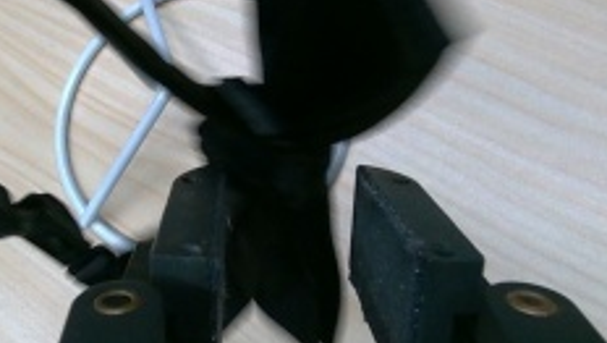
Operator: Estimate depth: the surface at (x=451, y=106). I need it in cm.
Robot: Approx. 24.0 cm.
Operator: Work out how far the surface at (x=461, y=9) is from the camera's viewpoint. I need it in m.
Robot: Approx. 0.253 m.
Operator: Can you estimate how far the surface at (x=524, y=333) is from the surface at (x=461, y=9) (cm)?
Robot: Approx. 20.9 cm.
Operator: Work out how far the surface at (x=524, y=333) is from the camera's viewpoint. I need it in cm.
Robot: Approx. 6.8 cm.
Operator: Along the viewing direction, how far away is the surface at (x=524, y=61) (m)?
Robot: Approx. 0.242 m.
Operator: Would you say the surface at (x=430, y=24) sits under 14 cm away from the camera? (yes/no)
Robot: Yes.
